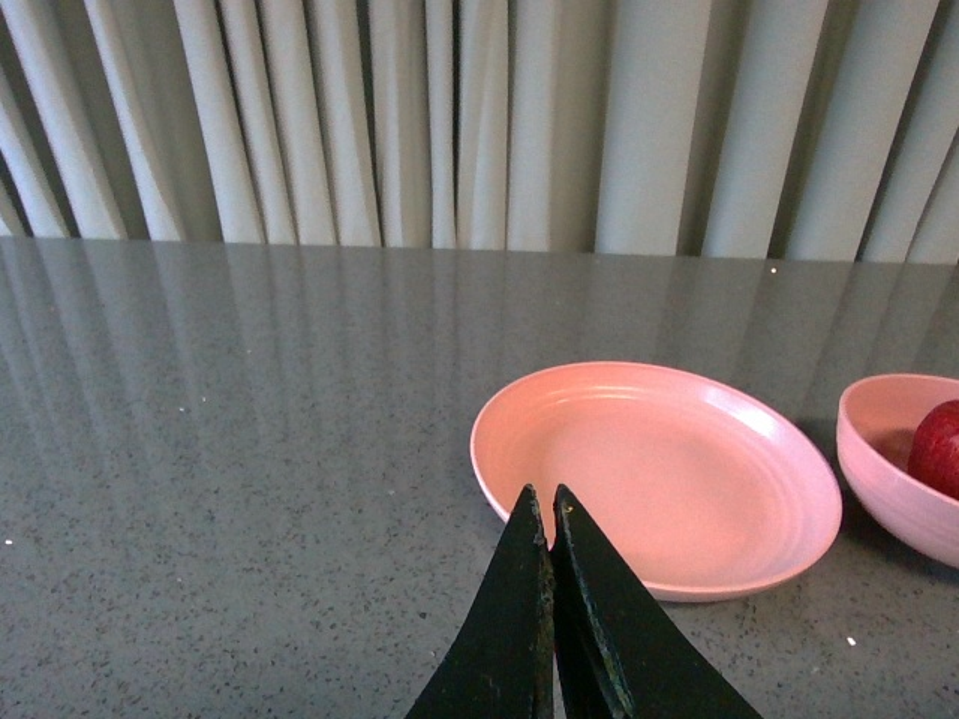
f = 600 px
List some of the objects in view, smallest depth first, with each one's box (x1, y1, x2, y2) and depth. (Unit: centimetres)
red apple: [908, 400, 959, 500], 30.8 cm
pink oval plate: [471, 362, 842, 602], 33.5 cm
pink bowl: [836, 374, 959, 568], 35.3 cm
white curtain: [0, 0, 959, 264], 64.5 cm

